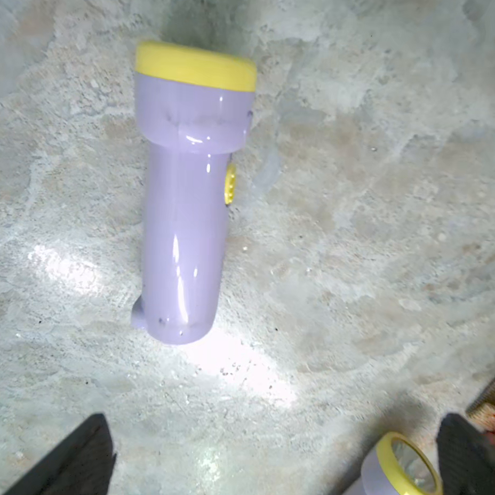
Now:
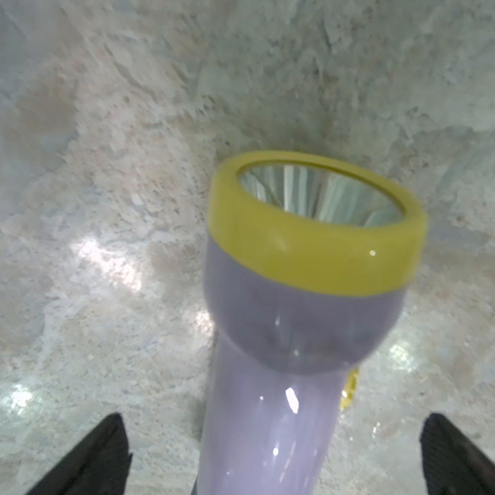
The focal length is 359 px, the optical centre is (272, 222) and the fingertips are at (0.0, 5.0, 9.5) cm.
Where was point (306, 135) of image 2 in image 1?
[200, 41]
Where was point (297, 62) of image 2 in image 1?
out of view
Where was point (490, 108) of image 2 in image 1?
[310, 26]
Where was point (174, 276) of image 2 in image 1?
[121, 140]
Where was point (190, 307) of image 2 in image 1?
[133, 165]
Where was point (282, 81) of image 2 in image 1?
[183, 6]
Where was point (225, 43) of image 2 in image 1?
out of view
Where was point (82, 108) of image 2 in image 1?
[58, 20]
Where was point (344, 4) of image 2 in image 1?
out of view
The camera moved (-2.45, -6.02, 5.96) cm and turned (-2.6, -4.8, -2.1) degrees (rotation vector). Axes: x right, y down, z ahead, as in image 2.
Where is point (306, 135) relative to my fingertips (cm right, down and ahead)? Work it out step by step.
In image 1: (200, 41)
Lens distortion: small, but non-square pixels can throw off triangulation
Depth: about 9.5 cm
Right of the camera = (x - centre x) * depth / focal length = (306 - 272) * 9.5 / 359 = 0.9 cm
Down from the camera = (y - centre y) * depth / focal length = (135 - 222) * 9.5 / 359 = -2.3 cm
From the fingertips = (right, down, depth) - fingertips = (0.9, -2.3, 9.5) - (0.0, 5.0, 9.5) = (0.9, -7.3, 0.0) cm
Between the fingers? no
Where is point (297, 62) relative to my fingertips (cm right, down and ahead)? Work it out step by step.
In image 1: out of view, so can't triangulate
Depth: about 8.9 cm
Right of the camera: about 0.6 cm
Down from the camera: about -3.7 cm
From the fingertips = (right, down, depth) - fingertips = (0.6, -3.7, 8.9) - (0.0, 5.0, 9.5) = (0.6, -8.7, -0.6) cm
Between the fingers? no
